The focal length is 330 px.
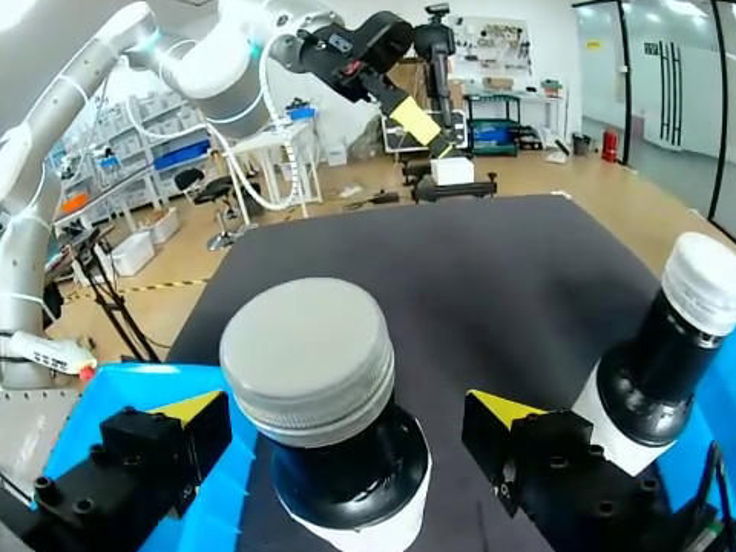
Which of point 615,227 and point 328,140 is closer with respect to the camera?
point 615,227

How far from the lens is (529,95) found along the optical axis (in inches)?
132.51

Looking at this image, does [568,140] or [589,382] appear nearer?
[589,382]

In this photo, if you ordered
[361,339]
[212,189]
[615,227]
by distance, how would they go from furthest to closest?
[212,189] → [615,227] → [361,339]

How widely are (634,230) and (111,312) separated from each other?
10.550 feet

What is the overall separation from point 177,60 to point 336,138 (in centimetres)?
373.9

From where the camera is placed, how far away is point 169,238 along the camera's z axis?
2.651 meters

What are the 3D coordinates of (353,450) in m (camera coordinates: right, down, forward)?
(-0.003, 0.044, 0.073)

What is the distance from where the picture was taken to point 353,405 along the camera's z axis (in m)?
0.064

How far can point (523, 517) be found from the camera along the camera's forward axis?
16.0 centimetres

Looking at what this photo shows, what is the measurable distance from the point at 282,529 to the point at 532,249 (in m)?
0.458

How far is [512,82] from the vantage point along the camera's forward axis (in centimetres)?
344.8

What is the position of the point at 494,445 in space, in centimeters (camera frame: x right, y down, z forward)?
(3.5, 4.6, 7.6)

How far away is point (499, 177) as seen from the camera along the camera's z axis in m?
2.806

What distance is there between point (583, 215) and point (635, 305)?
262mm

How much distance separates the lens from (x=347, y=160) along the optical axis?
12.467ft

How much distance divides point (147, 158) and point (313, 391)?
15.977 ft

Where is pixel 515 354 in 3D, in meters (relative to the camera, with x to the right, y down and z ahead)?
(0.145, 0.077, 0.288)

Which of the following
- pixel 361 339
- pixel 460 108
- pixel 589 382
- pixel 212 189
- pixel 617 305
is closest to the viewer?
pixel 361 339

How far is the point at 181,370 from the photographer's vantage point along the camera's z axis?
223 mm

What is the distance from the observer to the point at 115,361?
136.7 cm

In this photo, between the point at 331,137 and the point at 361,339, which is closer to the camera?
the point at 361,339

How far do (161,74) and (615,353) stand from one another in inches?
26.92
